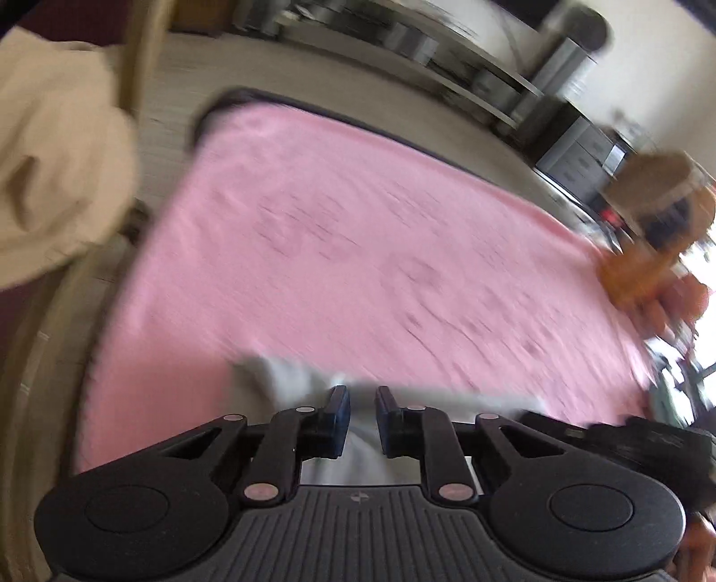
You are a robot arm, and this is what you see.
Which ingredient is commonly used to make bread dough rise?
Yeast
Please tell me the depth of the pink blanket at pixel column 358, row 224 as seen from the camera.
Approximately 0.231m.
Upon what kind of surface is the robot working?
A table with a pink covering
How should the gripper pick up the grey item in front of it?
It should pinch a raised fold gently and lift slowly.
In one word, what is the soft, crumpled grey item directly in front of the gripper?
Cloth
